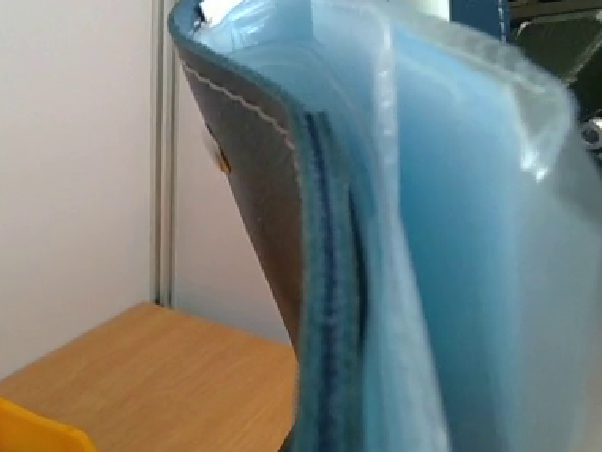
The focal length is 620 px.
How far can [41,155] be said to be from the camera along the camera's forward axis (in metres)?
0.79

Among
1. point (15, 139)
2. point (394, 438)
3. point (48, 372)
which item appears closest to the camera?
point (394, 438)

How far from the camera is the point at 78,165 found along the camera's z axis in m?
0.85

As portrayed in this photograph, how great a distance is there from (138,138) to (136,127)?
0.058 ft

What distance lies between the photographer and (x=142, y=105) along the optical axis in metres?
0.94

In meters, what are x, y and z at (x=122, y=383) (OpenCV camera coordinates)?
(-0.227, 0.201, 0.814)

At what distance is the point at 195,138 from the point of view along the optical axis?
3.159ft

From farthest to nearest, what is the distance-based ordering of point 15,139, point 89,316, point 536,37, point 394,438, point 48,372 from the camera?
point 89,316 > point 48,372 > point 15,139 > point 536,37 > point 394,438

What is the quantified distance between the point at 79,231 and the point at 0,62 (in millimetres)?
255

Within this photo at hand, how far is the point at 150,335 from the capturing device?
36.68 inches

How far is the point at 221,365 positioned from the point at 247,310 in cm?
14.9

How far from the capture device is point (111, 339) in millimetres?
920

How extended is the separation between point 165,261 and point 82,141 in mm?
267

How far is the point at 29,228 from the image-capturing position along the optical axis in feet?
2.62

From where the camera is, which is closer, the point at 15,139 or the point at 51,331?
the point at 15,139

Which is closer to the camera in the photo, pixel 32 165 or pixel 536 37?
pixel 536 37

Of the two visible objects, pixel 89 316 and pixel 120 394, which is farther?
pixel 89 316

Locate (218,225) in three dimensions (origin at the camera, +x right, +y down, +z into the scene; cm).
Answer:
(-12.7, -0.1, 98.5)

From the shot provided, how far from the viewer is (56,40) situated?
770mm

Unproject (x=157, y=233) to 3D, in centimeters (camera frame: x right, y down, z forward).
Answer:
(-23.0, 1.1, 102.2)

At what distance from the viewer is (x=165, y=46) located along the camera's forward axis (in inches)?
36.22

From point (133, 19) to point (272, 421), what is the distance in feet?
1.88

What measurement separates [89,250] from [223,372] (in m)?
0.26
